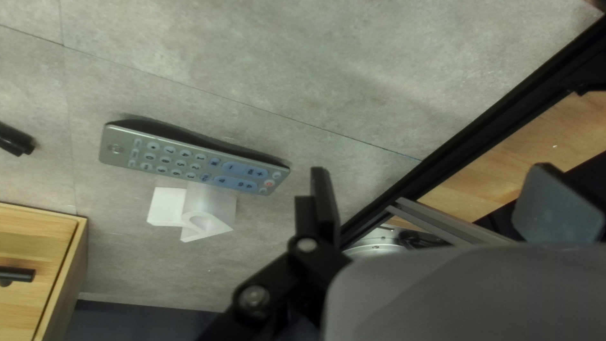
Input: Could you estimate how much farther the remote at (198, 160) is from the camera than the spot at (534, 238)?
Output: ~0.139 metres
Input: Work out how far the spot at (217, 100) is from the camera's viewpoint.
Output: ~0.264 metres
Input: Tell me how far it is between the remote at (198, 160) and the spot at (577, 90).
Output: ~0.278 metres
